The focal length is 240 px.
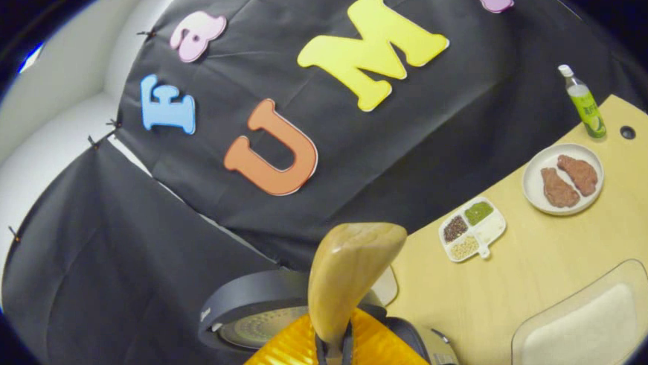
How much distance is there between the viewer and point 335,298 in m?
0.09

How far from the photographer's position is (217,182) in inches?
30.98

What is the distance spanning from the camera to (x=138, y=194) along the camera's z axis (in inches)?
28.48

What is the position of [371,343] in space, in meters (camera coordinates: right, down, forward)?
(0.022, 0.082, 0.084)

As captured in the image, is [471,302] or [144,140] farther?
[144,140]

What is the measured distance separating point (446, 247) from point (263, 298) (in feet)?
1.67

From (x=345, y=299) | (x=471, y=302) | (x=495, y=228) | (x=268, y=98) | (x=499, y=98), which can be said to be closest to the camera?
(x=345, y=299)

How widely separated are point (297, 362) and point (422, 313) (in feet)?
1.63

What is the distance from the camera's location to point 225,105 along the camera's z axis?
2.311ft

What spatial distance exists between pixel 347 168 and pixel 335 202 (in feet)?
0.46

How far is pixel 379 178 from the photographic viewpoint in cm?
71.7

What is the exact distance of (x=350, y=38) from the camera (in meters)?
0.55

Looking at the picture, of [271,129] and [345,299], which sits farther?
[271,129]

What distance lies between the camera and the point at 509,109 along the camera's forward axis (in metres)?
0.49

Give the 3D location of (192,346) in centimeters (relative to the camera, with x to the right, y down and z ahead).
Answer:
(-63.9, 83.8, 73.1)

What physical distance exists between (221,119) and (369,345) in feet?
2.62

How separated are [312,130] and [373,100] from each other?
0.20 m

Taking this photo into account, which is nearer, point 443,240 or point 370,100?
point 443,240

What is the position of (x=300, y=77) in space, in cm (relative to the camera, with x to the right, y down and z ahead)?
(-7.0, -35.2, 64.0)

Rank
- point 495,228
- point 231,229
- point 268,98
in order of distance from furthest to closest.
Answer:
point 231,229 → point 268,98 → point 495,228

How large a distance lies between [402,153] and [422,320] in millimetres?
505

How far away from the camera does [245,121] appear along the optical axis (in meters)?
0.72

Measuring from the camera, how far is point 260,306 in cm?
16.8
